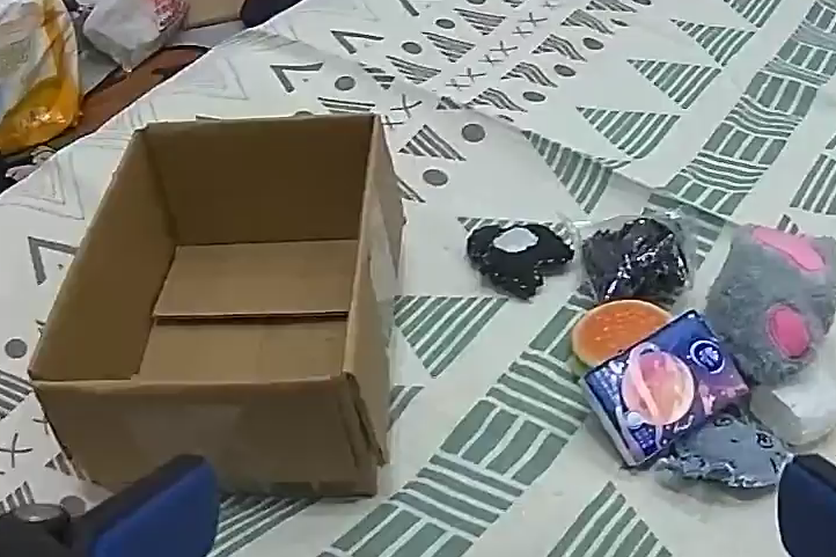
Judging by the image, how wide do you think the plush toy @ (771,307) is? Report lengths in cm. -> 6.3
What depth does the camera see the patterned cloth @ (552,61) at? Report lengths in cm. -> 68.6
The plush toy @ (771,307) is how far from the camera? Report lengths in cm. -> 41.0
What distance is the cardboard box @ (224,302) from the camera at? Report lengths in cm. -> 49.2
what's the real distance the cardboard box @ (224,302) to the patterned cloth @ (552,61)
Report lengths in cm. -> 33.8
